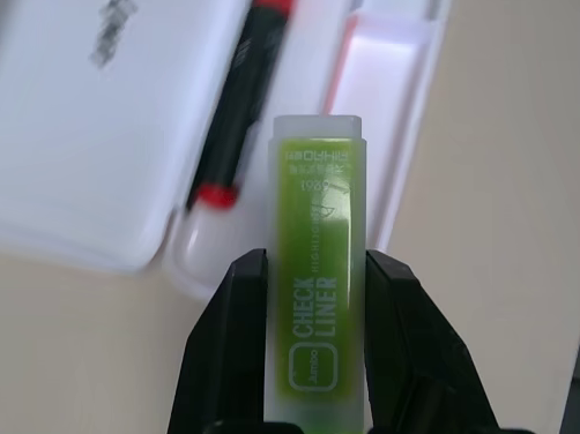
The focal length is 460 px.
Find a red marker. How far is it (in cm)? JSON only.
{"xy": [257, 50], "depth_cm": 20.1}
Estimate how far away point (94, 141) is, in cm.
17.0
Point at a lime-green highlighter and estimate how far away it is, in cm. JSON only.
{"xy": [313, 386], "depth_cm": 10.7}
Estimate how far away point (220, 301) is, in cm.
9.7
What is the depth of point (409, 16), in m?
0.205
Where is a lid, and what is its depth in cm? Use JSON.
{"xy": [67, 113], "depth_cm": 16.1}
